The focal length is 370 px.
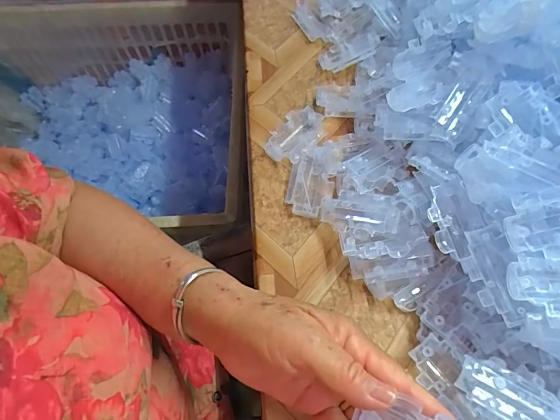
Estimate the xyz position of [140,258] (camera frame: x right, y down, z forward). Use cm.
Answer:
(-10.7, 3.7, 29.0)

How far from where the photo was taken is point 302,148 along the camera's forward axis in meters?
0.385

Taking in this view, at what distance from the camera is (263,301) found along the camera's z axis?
0.807ft

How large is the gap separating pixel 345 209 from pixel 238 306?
137 mm

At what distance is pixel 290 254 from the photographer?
13.58 inches

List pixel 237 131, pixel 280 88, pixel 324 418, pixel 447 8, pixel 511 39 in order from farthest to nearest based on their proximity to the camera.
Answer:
pixel 237 131 → pixel 280 88 → pixel 447 8 → pixel 511 39 → pixel 324 418

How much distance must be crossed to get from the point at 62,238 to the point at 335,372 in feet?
0.777

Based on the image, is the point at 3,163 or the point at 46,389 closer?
the point at 46,389

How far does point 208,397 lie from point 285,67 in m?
0.374

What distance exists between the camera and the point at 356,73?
42.1cm

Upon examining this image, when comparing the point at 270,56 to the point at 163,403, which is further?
the point at 270,56

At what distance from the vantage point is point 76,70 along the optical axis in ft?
3.692

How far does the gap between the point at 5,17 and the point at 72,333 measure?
3.608 ft

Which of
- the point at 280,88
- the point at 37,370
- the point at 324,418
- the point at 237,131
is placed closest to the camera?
the point at 37,370

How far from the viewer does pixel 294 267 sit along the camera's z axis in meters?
0.339

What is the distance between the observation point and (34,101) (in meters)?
1.163

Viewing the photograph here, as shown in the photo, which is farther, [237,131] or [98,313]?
[237,131]

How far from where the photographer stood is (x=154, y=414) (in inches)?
11.97

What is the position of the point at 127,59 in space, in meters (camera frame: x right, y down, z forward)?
(-0.440, -0.433, 1.083)

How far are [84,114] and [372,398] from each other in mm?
1159

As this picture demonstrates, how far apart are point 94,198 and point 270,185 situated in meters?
0.162

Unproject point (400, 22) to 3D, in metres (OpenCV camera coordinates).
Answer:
(0.131, -0.205, 0.402)

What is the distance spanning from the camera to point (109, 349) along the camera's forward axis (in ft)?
0.867
